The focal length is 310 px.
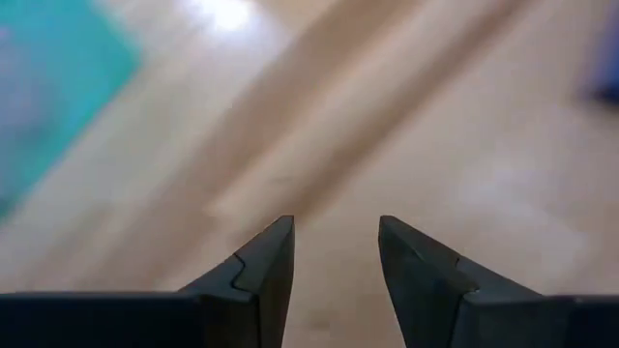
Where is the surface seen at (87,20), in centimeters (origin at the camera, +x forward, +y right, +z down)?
(18.5, -13.4, -9.3)

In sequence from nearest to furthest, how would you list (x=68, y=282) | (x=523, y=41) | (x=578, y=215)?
(x=578, y=215), (x=523, y=41), (x=68, y=282)

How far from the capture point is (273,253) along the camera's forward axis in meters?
0.075

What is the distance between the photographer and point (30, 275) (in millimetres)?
200

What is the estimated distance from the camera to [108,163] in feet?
0.682

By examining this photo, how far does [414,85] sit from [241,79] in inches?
4.09

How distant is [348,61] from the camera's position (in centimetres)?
17.8

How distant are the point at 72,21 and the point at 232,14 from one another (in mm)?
93

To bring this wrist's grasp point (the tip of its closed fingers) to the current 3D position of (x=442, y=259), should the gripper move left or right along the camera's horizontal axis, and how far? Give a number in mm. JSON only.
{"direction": "right", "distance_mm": 21}

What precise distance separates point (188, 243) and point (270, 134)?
3.01 inches

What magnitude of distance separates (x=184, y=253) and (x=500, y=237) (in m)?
0.159

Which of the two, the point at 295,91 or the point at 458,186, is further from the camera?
the point at 295,91

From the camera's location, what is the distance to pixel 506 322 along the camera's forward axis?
0.048 meters

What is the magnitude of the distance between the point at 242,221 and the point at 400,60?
123mm

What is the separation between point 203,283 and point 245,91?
15.2 cm

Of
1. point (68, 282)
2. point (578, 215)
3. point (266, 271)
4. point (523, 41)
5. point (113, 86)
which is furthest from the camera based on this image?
point (113, 86)

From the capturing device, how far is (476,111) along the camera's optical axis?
151mm

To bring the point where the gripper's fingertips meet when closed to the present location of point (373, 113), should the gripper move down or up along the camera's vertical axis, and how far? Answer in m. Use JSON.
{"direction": "up", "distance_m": 0.053}

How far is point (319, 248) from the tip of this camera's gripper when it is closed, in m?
0.048

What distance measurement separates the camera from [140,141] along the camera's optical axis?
0.205 metres

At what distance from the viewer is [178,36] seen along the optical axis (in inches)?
8.76

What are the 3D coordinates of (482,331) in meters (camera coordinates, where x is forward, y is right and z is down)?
(0.054, 0.030, 0.027)

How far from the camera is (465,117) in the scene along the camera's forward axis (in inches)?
5.98

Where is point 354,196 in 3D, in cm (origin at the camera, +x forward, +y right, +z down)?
(15.7, 2.1, 1.0)

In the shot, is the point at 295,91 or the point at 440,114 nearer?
the point at 440,114

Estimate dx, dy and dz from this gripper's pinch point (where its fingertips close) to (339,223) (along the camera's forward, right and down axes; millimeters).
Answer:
(45, 4, 4)
